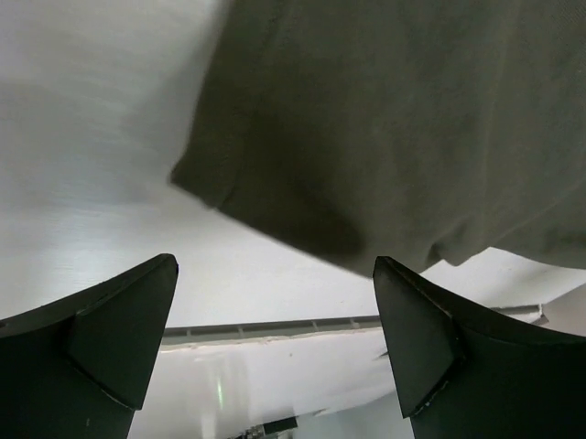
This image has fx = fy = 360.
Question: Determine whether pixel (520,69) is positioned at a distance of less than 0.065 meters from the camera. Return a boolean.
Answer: false

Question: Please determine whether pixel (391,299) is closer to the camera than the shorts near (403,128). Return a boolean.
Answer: true

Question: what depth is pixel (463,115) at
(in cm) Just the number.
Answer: 15.7

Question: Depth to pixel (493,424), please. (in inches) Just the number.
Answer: 2.7

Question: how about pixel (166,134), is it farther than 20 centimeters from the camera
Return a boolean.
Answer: false

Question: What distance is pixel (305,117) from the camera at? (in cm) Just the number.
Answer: 14.5

